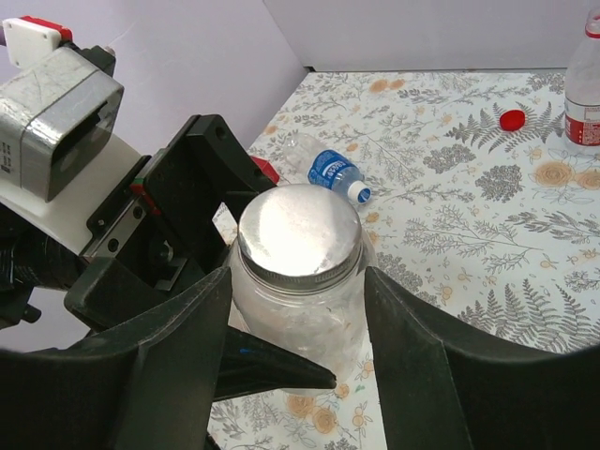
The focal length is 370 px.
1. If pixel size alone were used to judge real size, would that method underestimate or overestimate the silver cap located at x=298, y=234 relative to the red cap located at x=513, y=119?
Overestimate.
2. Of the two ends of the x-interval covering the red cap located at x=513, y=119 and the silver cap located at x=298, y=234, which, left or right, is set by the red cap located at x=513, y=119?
Right.
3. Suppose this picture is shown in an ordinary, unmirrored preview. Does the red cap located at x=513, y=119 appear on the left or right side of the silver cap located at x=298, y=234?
Right.
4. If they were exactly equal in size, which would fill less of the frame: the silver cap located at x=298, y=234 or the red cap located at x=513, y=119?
The red cap.
